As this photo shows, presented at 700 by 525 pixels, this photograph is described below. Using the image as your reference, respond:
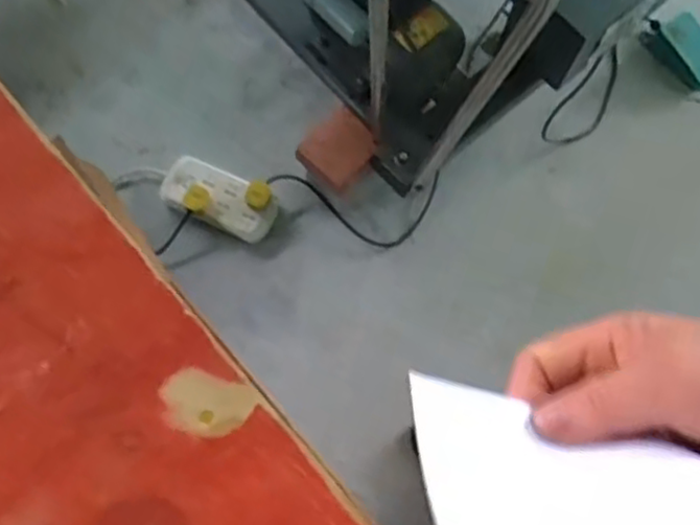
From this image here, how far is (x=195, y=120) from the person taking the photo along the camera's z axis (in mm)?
1338

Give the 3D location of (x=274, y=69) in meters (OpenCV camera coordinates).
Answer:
(-0.139, -0.353, 1.338)

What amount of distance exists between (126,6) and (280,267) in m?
0.638

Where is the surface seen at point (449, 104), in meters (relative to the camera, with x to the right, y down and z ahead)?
(0.158, -0.250, 1.154)

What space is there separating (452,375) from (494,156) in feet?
1.327

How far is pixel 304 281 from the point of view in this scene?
1.283 metres

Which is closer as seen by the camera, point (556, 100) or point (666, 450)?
point (666, 450)

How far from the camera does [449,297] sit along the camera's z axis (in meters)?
1.324

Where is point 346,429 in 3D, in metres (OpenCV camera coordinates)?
(-0.006, 0.281, 1.229)

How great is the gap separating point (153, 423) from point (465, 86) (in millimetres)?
904

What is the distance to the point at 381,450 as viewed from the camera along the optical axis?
1226 mm

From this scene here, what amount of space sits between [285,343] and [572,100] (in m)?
0.681

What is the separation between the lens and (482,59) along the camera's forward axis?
1427 mm

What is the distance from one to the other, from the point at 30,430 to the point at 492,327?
3.475 ft

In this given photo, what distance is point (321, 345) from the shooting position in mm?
1267

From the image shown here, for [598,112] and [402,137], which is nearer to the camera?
[402,137]

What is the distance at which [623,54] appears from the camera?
1388mm

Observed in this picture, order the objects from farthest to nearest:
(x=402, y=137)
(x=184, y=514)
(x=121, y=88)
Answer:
(x=121, y=88), (x=402, y=137), (x=184, y=514)

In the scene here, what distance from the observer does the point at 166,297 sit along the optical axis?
0.370 metres

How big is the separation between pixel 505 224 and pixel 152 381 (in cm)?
108.3

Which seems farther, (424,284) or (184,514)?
(424,284)

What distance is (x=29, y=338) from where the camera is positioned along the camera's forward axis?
14.19 inches

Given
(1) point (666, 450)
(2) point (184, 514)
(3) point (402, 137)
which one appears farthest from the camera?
(3) point (402, 137)
